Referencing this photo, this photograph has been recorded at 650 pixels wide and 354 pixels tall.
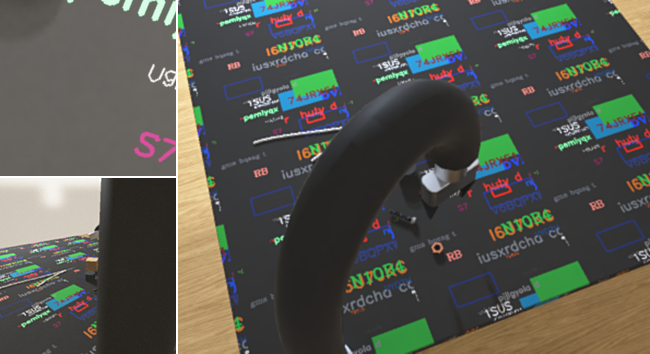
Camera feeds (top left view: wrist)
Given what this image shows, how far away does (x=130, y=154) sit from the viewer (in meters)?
0.18

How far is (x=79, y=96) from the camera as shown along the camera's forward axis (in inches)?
6.81

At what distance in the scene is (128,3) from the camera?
15.9 cm

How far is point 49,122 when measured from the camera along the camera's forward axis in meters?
0.18
